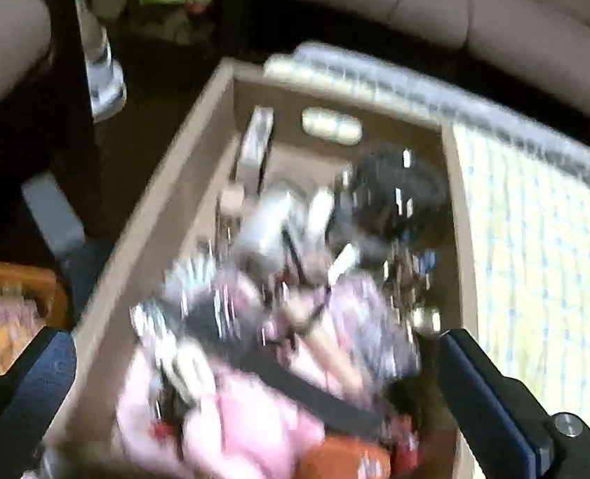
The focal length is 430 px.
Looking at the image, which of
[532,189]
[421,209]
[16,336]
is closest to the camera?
[421,209]

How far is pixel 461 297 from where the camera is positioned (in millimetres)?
282

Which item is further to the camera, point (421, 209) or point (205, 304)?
point (421, 209)

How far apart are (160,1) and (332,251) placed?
1140mm

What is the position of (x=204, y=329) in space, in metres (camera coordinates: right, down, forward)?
(-0.053, 0.054, 0.252)

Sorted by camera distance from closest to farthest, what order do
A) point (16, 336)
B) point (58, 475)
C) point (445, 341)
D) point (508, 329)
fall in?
point (445, 341) → point (58, 475) → point (508, 329) → point (16, 336)

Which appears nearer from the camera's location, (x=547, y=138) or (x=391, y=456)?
(x=391, y=456)

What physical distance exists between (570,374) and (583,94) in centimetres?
93.6

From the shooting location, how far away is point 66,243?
2.442 ft

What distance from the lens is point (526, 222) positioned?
475 mm

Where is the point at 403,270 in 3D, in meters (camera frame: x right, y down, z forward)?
(0.081, 0.023, 0.314)

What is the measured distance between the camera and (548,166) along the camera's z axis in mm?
558

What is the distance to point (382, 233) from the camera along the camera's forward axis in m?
0.347

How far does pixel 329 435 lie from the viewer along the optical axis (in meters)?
0.221

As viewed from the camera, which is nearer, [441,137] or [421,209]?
[421,209]

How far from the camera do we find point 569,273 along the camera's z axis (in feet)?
1.447

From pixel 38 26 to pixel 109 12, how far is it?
0.826m

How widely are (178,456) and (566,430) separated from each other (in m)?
0.233

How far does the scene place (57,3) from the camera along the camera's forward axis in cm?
63.6

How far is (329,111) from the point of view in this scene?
1.349 ft

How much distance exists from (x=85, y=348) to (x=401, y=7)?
103.6cm

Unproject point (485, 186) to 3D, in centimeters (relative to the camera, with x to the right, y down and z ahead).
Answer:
(23.4, -6.1, 49.4)

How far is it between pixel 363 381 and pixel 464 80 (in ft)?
3.400
